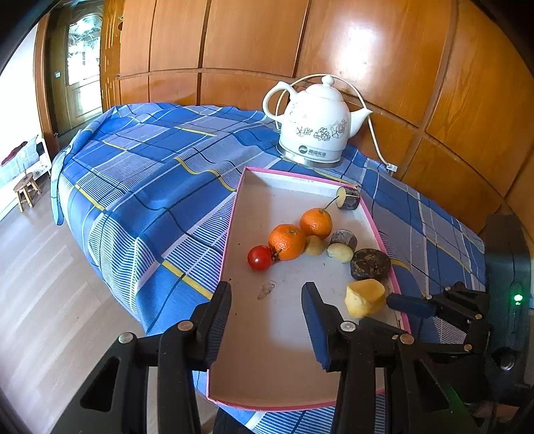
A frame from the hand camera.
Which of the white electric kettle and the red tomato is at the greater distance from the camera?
The white electric kettle sits farther back.

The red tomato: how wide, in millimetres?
That'd be about 24 mm.

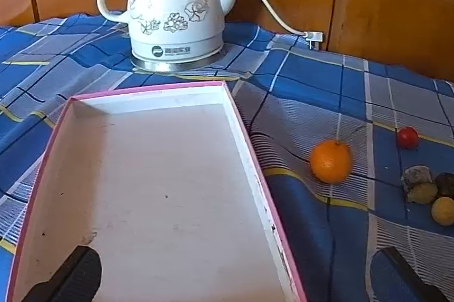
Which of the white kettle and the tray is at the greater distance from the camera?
The white kettle sits farther back.

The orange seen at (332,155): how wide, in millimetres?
That'd be about 39 mm.

